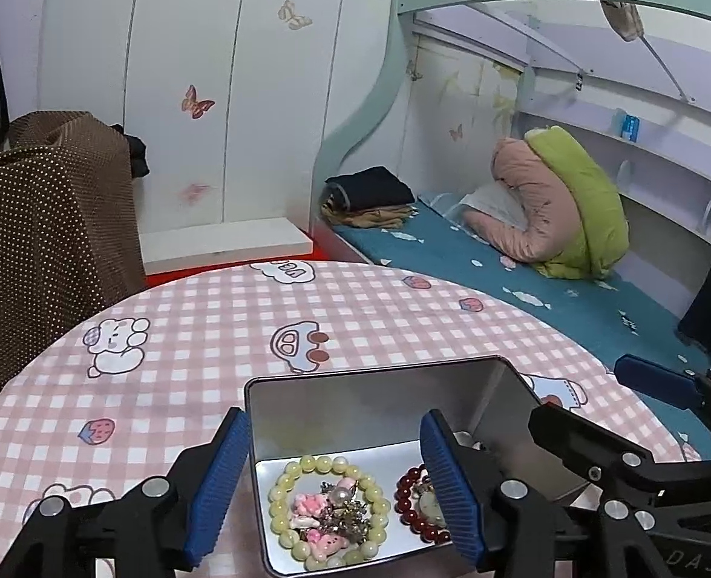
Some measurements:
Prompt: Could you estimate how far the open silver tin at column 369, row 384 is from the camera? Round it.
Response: about 18 cm

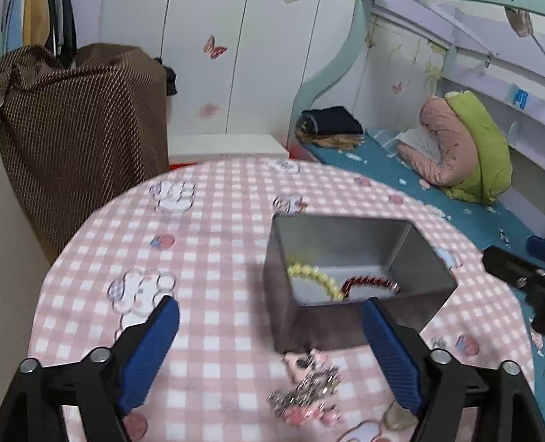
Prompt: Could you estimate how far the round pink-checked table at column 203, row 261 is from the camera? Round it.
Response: about 26 cm

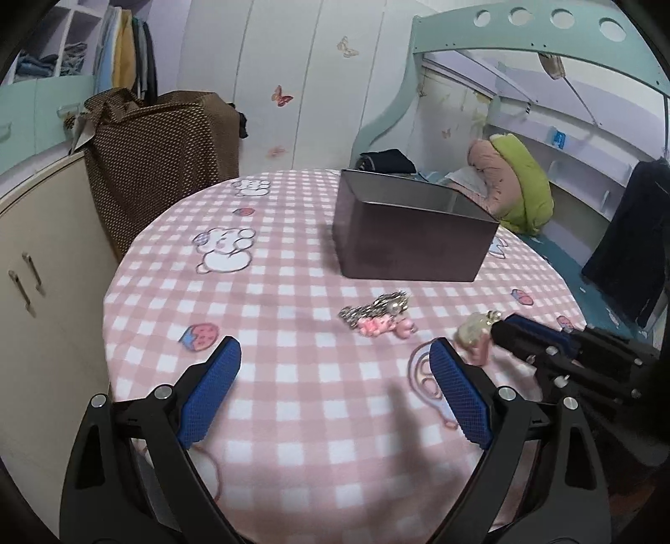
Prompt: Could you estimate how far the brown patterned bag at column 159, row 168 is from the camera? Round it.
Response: about 61 cm

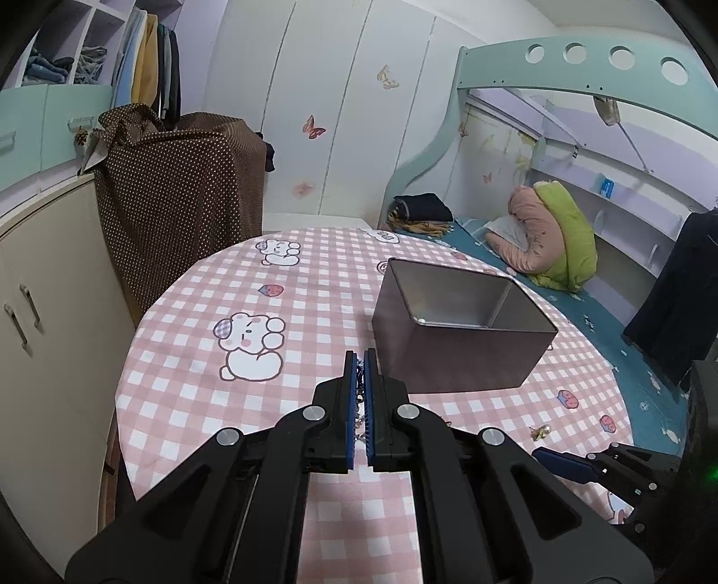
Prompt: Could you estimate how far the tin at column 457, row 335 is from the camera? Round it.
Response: about 17 cm

